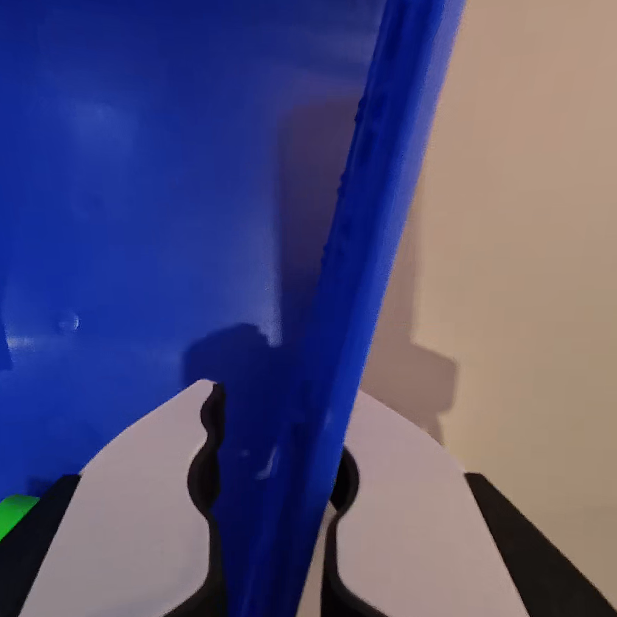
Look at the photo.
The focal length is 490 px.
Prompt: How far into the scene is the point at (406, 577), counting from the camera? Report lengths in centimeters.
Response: 6.8 cm

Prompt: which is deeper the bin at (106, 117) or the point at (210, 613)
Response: the bin at (106, 117)

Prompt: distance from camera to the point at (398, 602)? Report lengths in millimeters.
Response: 63 mm

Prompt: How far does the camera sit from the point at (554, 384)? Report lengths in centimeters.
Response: 18.2 cm

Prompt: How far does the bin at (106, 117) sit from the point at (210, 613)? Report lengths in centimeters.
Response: 17.5 cm

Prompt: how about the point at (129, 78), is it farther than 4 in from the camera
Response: yes

